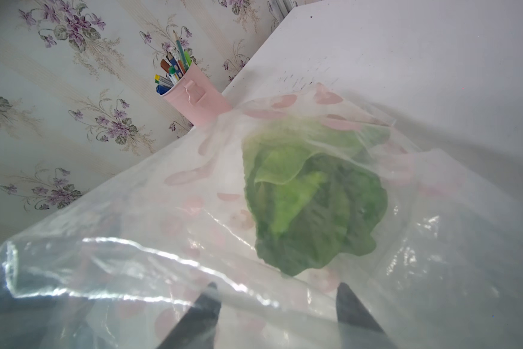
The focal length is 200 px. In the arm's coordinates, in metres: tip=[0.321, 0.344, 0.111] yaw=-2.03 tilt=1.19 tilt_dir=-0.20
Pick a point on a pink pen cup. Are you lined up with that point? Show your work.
Pink pen cup: pixel (194, 96)
Going straight down, the gripper lands at: (340, 315)
Gap right in the image ~ -0.197 m
Gap up in the image ~ 0.335 m
Image right, in the arm's axes = (cos(yaw), sin(yaw)) = (cos(-2.03), sin(-2.03)) = (-0.443, -0.896)
Image up, in the arm's axes = (-sin(yaw), cos(yaw)) = (0.896, -0.443)
Move = gap right * image right + gap up * image up = -0.197 * (-0.443, -0.896) + 0.335 * (0.896, -0.443) = (0.387, 0.028) m
Goal = tip + move = (0.321, 0.344) + (0.387, 0.028) = (0.708, 0.372) m
Distance to move = sqrt(0.387**2 + 0.028**2) = 0.388 m
Lined up (within 0.02 m)? 0.388 >= 0.02, so no
